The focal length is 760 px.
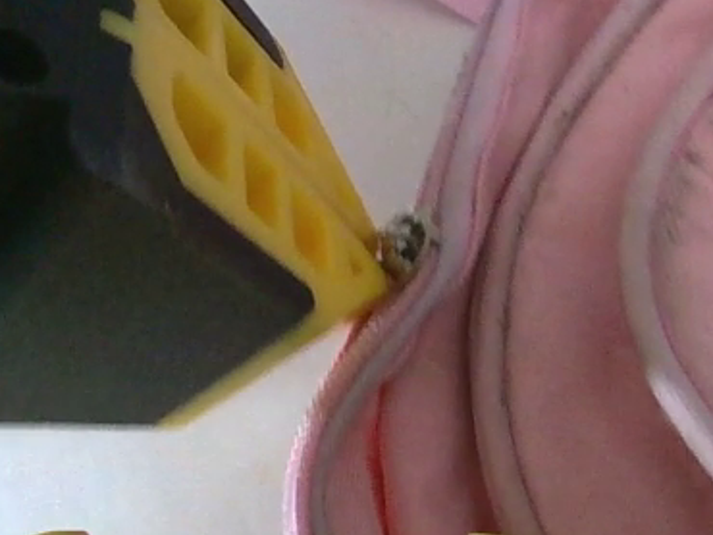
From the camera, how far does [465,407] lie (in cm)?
12.2

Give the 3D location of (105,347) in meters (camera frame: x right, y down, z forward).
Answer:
(-0.029, 0.009, 0.084)

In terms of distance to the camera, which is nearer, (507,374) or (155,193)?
(155,193)

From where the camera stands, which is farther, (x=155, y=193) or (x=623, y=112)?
(x=623, y=112)

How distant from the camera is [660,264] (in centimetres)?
10.8

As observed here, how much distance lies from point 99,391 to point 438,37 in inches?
6.10

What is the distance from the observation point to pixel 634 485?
0.107 metres

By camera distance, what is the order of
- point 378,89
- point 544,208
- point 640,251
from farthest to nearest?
point 378,89 → point 544,208 → point 640,251

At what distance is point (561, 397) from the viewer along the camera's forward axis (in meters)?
0.117

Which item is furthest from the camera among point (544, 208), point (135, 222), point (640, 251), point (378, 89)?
point (378, 89)

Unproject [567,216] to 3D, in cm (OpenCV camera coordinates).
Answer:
(3.5, -0.8, 13.1)

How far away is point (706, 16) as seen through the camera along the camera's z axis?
140 mm

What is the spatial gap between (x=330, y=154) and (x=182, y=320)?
45 mm

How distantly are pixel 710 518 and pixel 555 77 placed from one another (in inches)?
3.19

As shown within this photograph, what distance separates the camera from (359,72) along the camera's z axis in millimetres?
218

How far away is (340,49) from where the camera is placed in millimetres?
224

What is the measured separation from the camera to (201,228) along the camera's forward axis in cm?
7.4

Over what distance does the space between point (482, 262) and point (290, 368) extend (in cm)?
7.1

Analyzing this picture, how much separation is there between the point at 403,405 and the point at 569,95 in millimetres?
64

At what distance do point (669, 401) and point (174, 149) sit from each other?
0.225ft

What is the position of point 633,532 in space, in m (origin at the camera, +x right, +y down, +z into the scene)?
(0.037, 0.035, 0.104)

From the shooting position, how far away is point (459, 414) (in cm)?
12.1

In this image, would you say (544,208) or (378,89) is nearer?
(544,208)
